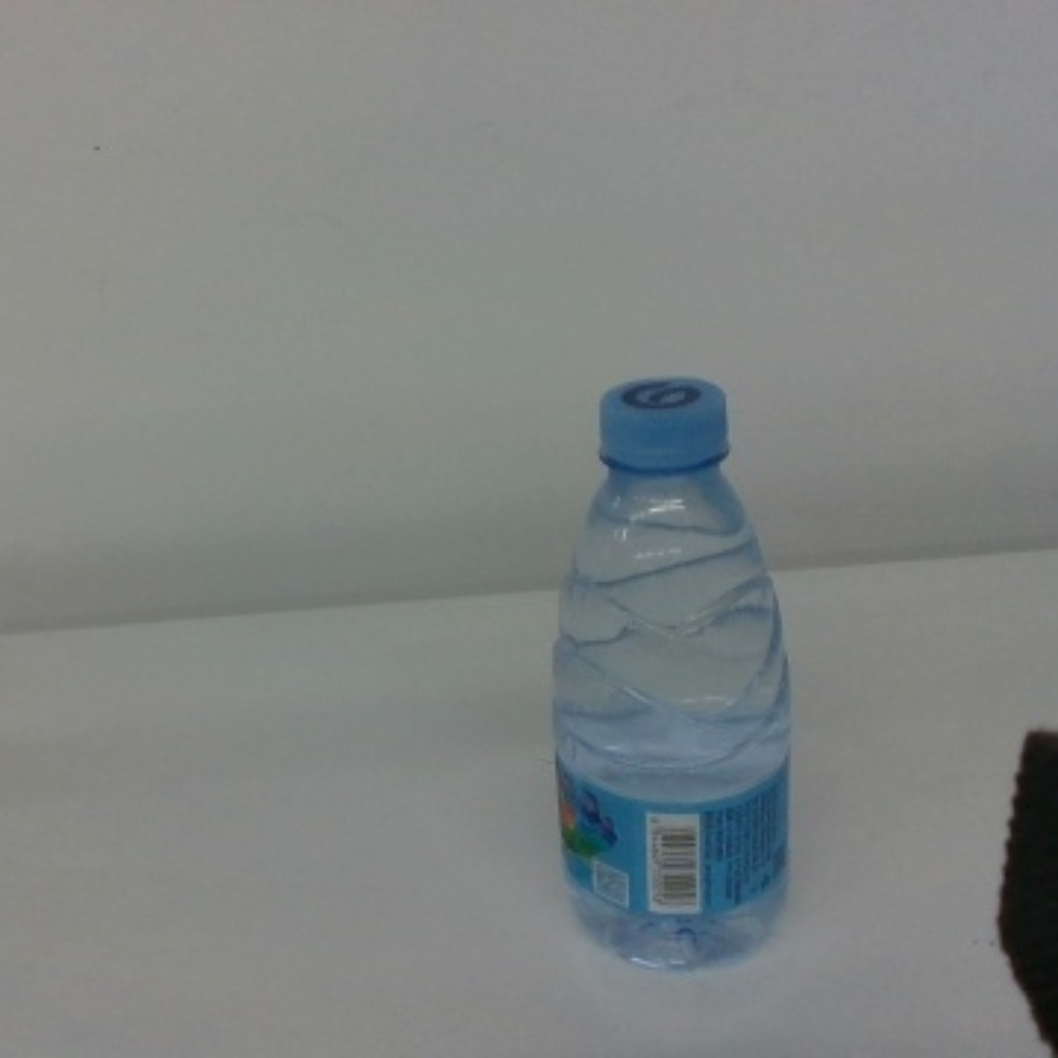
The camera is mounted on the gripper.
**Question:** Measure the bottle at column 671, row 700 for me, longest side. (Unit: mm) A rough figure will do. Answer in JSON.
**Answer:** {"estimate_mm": 162}

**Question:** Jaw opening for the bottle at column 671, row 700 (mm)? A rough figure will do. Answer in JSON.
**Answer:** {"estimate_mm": 59}

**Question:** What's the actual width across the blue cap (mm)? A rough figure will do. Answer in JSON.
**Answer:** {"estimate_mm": 29}

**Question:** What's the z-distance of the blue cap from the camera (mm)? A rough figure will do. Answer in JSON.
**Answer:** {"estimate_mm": 312}

